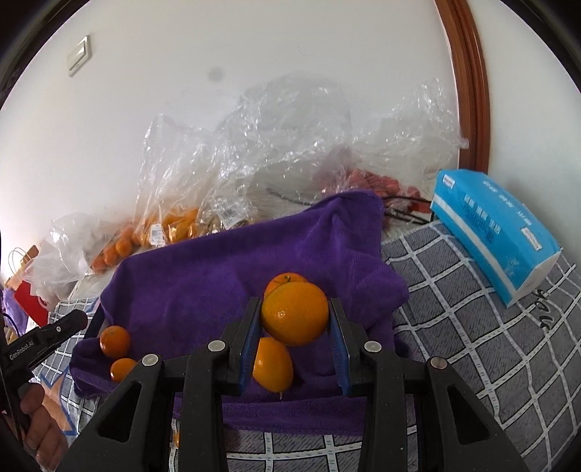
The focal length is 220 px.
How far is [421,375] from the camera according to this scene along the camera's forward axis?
2.46 inches

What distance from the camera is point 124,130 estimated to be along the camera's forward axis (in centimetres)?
31.0

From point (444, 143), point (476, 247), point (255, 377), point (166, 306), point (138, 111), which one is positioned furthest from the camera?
point (138, 111)

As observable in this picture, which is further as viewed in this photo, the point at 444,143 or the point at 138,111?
the point at 138,111

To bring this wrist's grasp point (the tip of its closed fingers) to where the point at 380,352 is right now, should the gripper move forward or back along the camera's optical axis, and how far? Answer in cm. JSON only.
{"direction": "back", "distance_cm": 5.7}

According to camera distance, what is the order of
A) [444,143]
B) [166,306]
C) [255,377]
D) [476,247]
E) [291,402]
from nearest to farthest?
[291,402] → [255,377] → [476,247] → [166,306] → [444,143]

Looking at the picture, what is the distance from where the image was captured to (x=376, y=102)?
319 millimetres

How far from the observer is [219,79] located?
0.287m

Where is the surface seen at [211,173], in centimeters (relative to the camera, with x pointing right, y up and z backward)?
(-13.3, 11.7, -32.4)

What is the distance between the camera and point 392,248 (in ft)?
0.739

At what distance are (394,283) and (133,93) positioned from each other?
518mm

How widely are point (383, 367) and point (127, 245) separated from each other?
483 mm

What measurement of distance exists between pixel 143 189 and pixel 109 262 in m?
0.179

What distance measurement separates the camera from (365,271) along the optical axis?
6.46 inches

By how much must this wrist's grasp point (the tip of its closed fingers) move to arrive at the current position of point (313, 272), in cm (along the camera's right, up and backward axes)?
(1.8, 1.1, -9.2)

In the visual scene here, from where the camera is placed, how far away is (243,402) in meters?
0.133

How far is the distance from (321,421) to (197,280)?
0.214m

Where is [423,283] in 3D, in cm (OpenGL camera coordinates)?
(11.9, -3.4, -18.1)

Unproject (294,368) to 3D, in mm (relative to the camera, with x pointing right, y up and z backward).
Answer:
(0, -89, -147)

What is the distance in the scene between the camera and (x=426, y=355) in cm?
12.7

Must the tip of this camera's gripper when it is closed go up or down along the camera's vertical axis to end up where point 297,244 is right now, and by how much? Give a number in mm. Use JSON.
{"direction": "up", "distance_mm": 40}

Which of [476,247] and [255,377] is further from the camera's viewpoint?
[476,247]

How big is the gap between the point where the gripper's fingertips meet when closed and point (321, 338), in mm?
55

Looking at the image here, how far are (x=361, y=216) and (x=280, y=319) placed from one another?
180 mm

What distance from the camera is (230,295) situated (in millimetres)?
221

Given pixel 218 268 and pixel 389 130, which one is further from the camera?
pixel 389 130

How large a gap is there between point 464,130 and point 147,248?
692mm
